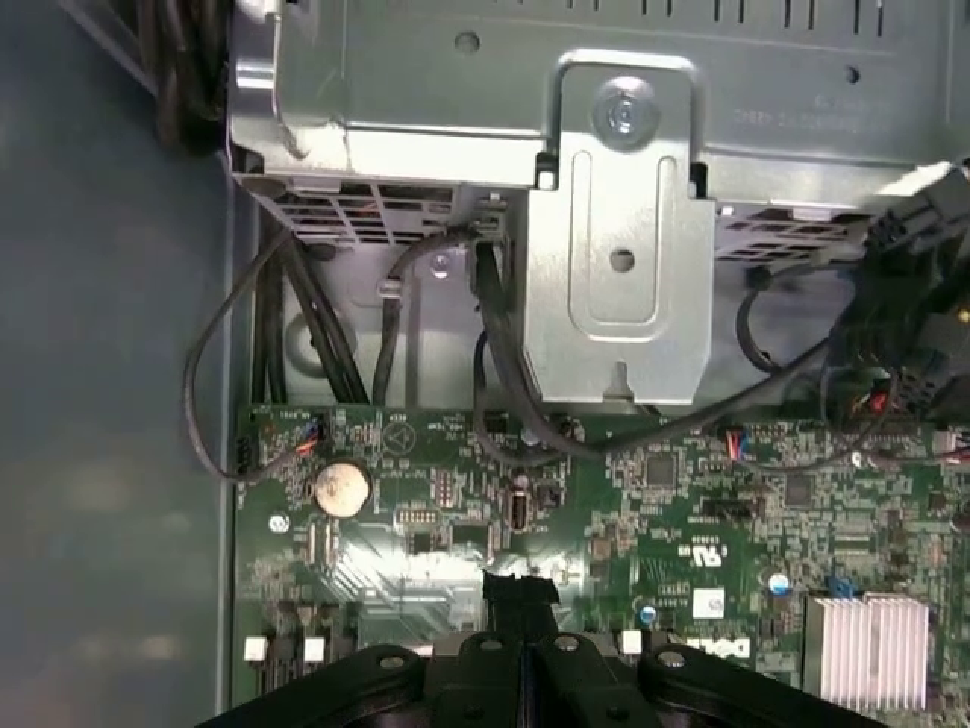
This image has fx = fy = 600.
The round silver coin battery is roughly 0.8 inches across.
The z-distance from the camera to the round silver coin battery is 8.7 inches.
